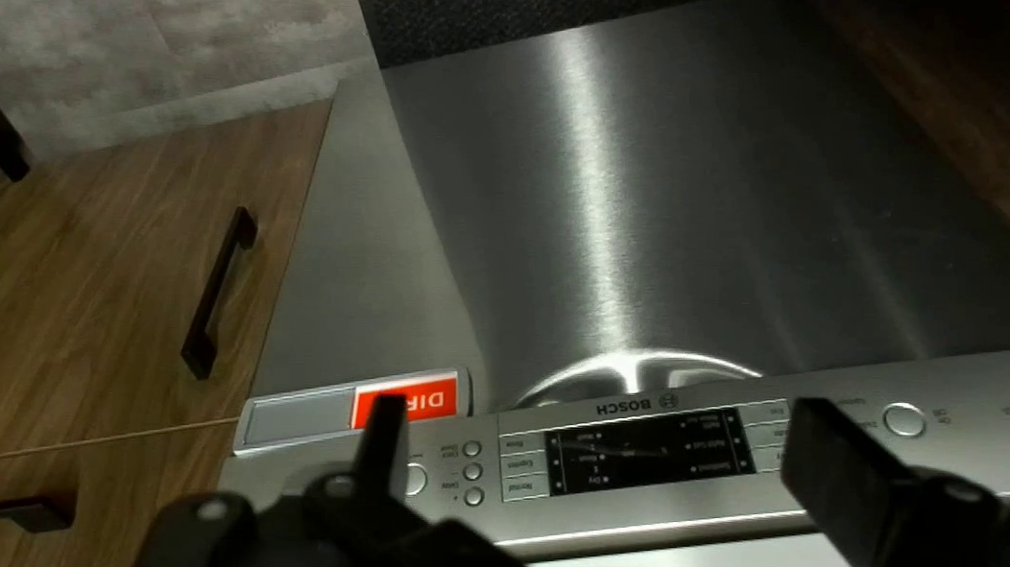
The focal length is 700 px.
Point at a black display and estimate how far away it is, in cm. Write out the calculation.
Location: (682, 447)
Edge pixels: (547, 463), (744, 439)
Size in the image = √((744 − 547)² + (463 − 439)²) = 198 px
Actual size ≈ 11.8 cm
Distance = focal length × actual size ÷ size in the image = 700 × 11.8 ÷ 198 = 41.7 cm
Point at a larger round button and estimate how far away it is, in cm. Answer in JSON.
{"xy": [903, 415], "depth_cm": 41.2}
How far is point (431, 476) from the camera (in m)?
0.452
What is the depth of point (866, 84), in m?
0.685
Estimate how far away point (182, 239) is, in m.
0.793
